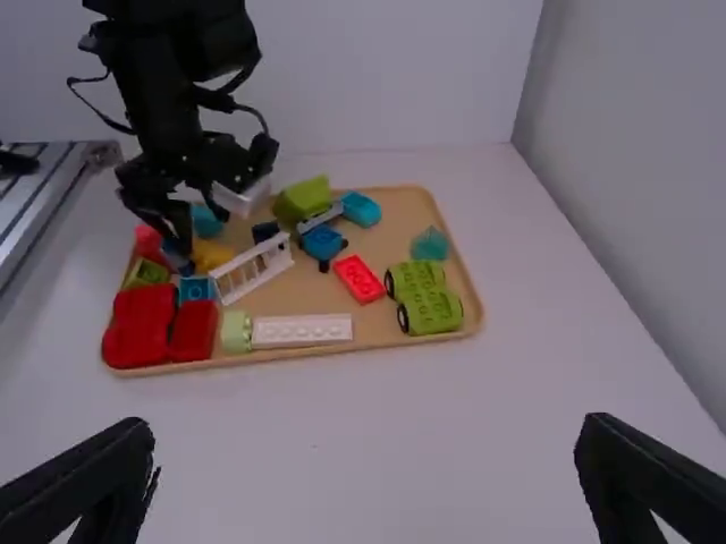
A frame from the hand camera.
Distance of the spot at (66, 353) from the lens? Roughly is fine.
Answer: 43 centimeters
What's the camera's distance to the spot at (419, 124)? Roughly is fine.
Answer: 71 centimeters
what depth is the spot at (98, 69) at
Roughly is fine.
Answer: 60 centimeters
Could you estimate how far the spot at (627, 435) is from the camera? Roughly is fine.
Answer: 8 centimeters
In this image, is the spot at (557, 207) over 90 centimeters away from the camera? Write 1 for yes and 0 for no.
Answer: 0
From where the camera is, is the spot at (368, 159) the more distant one compared to the spot at (562, 430)? Write 1 for yes and 0 for no.
Answer: 1
